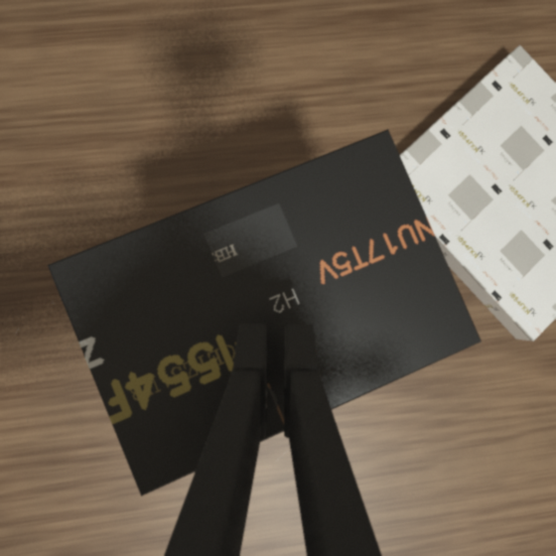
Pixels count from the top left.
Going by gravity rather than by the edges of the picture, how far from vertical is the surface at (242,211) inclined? 90°
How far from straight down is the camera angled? 5°
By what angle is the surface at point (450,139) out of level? 0°
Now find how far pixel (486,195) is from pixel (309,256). 23.8 cm
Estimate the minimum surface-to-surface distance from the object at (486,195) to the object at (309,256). 5.9 cm
